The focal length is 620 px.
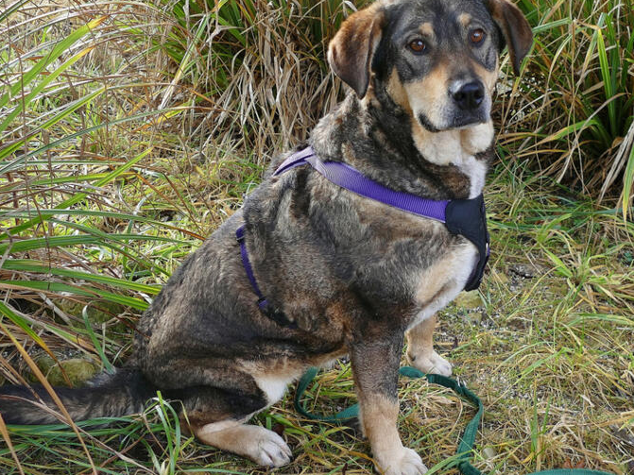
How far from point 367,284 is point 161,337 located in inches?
36.3

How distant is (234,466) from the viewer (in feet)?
8.52

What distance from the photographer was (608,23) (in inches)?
149

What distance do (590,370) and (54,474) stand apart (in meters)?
2.45

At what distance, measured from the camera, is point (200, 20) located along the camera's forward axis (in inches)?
154

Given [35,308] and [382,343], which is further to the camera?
[35,308]

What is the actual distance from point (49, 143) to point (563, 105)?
3.11m

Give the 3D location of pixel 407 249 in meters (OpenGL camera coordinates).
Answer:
(0.34, -0.05, -2.36)

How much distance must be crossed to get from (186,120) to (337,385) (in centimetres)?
218

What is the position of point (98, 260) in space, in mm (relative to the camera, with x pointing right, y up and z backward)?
(-1161, -120, -3318)

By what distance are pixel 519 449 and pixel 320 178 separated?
1418 millimetres

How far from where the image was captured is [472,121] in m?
2.23

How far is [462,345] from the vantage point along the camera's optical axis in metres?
3.35

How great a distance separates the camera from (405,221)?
2.38m

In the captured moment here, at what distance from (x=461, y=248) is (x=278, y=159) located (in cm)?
92

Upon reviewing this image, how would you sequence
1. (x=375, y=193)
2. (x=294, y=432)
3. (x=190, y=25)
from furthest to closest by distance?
(x=190, y=25)
(x=294, y=432)
(x=375, y=193)

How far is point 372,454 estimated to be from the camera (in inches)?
101

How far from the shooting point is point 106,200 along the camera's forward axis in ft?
12.5

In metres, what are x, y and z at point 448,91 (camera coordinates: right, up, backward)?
(0.47, 0.52, -2.20)

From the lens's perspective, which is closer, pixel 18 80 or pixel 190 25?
pixel 18 80

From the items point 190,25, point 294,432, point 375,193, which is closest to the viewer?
point 375,193

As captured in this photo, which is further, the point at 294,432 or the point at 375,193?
the point at 294,432

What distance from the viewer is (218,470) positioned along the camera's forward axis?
2.46 metres
